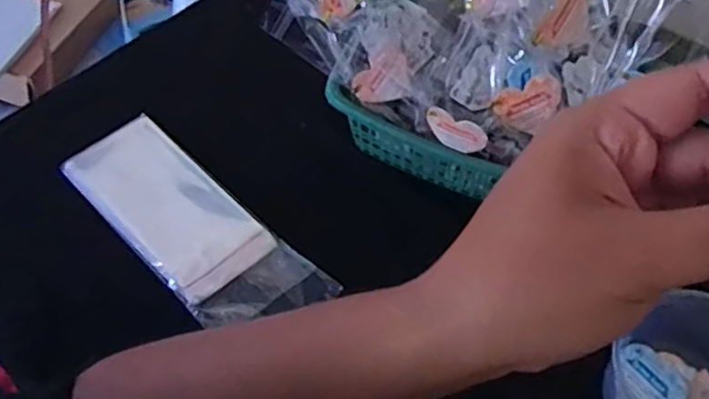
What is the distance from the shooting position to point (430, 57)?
49.6 centimetres

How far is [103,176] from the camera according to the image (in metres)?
0.531

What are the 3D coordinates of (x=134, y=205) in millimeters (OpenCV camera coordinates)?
(-168, 5, 515)

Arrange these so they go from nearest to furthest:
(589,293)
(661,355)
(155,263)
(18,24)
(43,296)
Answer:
(589,293), (661,355), (155,263), (43,296), (18,24)

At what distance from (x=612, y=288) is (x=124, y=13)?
951 millimetres

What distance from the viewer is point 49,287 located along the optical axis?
82.5 cm

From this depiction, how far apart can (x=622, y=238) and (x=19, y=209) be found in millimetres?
655

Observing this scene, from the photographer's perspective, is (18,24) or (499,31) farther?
(18,24)

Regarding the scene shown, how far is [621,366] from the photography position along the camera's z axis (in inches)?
17.08

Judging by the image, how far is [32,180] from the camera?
0.679 meters

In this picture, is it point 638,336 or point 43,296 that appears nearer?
point 638,336

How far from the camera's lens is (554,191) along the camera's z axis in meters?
0.222

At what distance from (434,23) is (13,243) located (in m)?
0.518

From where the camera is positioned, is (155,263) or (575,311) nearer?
(575,311)

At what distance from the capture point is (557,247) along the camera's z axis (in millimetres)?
212

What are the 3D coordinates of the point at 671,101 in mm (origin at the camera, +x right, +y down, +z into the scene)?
(107, -33, 230)

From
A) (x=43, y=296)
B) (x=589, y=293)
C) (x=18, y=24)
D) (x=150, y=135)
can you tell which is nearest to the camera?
(x=589, y=293)

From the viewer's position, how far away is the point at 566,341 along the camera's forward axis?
0.222m

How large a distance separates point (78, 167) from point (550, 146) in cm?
42.0

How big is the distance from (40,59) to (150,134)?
47.0cm

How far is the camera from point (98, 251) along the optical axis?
0.819 m

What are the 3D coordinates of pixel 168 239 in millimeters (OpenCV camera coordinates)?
(-137, 29, 495)

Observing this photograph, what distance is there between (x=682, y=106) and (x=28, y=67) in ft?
2.927
